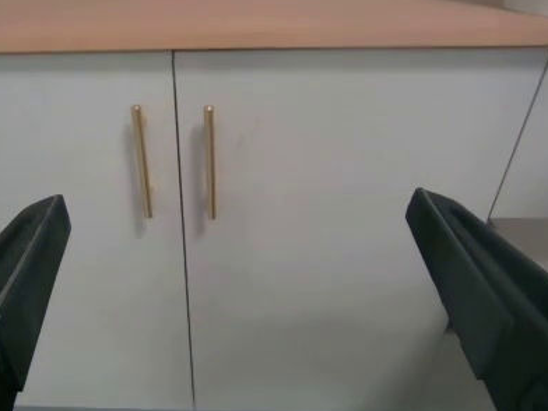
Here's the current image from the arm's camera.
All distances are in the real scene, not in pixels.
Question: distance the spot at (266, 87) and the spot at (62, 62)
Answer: They're about 21.2 centimeters apart.

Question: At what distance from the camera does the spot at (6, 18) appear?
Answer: It's about 50.5 centimeters away.

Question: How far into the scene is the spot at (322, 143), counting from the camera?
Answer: 53.1 centimeters from the camera.

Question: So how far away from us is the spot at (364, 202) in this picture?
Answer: It's about 57.8 centimeters away.

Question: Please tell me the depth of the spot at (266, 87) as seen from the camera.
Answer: Approximately 48.9 centimeters.

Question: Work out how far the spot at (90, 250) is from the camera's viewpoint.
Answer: The spot at (90, 250) sits about 57.9 centimeters away.

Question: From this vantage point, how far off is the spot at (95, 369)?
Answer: Somewhere near 70.1 centimeters.

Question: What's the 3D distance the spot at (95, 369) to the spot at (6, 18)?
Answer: Approximately 52.4 centimeters.

